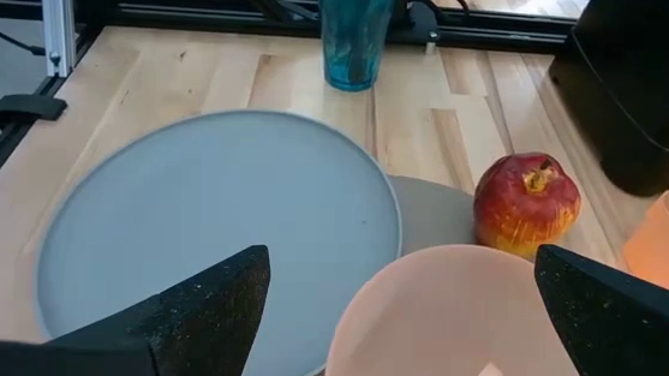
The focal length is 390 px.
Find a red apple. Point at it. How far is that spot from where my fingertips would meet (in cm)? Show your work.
Where the fingertips would meet: at (408, 259), depth ≈ 10.9 cm
Red apple: at (526, 206), depth ≈ 26.9 cm
Forward = object depth − fingertip depth = 26.9 − 10.9 = 16.0 cm
Right of the fingertips ≈ 9.8 cm
Down from the fingertips ≈ -0.9 cm
Total distance = √(forward² + right² + down²) = √(16.0² + 9.8² + (-0.9)²) = 18.8 cm
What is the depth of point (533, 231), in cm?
27.2
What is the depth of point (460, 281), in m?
0.259
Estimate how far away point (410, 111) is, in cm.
43.8
